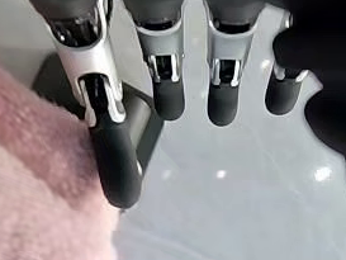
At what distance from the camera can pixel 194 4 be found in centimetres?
20.3

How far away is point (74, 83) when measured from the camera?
0.406 ft

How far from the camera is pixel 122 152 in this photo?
12.6 cm

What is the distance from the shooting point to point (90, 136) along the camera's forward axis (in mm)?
123

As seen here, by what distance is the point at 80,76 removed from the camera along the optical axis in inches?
4.76

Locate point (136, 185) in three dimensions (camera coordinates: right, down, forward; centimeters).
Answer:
(-1.2, 1.9, 13.1)

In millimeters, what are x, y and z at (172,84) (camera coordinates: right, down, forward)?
(0, -19, 176)

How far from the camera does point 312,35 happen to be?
57mm

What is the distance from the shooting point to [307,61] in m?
0.06

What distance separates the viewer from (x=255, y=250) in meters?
0.21

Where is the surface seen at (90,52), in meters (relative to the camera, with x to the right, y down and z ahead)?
(-0.022, -0.021, 0.116)

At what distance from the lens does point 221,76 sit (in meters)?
0.16
